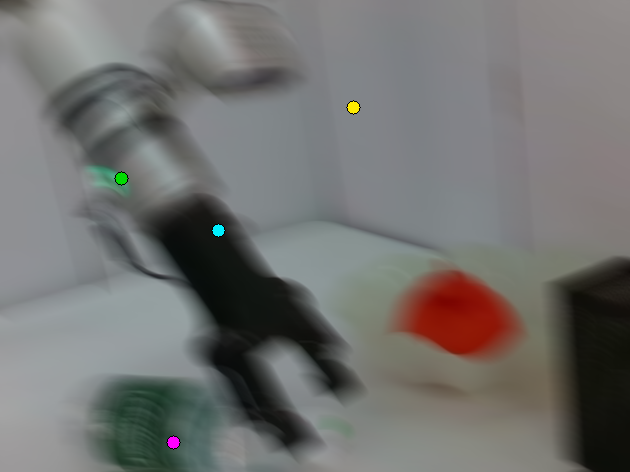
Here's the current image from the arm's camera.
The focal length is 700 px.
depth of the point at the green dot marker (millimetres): 375
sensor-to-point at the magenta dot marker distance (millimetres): 426
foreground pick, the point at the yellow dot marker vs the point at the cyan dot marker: point at the cyan dot marker
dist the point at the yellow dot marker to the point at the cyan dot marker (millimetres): 590
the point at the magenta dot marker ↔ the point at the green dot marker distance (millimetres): 165
